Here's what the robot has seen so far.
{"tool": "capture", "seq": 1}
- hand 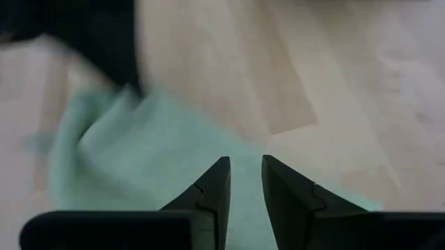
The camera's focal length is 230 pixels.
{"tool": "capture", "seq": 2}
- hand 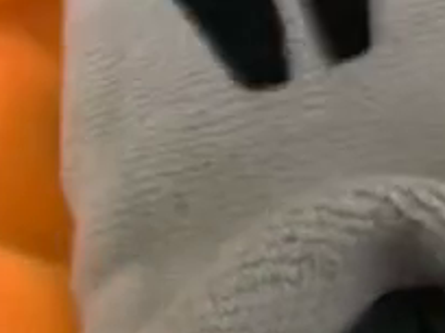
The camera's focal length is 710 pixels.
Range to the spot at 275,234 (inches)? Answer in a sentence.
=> Measured from the camera, the spot at 275,234 is 3.7 inches away.
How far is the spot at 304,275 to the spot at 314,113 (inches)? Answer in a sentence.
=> As the crow flies, the spot at 304,275 to the spot at 314,113 is 1.1 inches.
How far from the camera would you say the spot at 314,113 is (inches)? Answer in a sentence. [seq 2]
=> The image puts the spot at 314,113 at a depth of 4.3 inches.
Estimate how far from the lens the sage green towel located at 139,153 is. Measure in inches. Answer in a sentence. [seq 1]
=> Seen from the camera, the sage green towel located at 139,153 lies at a depth of 8.0 inches.
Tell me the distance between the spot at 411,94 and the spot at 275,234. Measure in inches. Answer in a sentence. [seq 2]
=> distance from the spot at 411,94 to the spot at 275,234 is roughly 1.3 inches
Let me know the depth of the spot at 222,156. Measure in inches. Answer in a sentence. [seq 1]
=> The image puts the spot at 222,156 at a depth of 7.9 inches.
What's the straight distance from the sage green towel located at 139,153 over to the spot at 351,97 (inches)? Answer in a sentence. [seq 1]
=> The 3D distance between the sage green towel located at 139,153 and the spot at 351,97 comes to 8.4 inches.
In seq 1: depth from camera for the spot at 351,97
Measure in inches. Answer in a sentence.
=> The spot at 351,97 lies at roughly 8.8 inches from the camera.
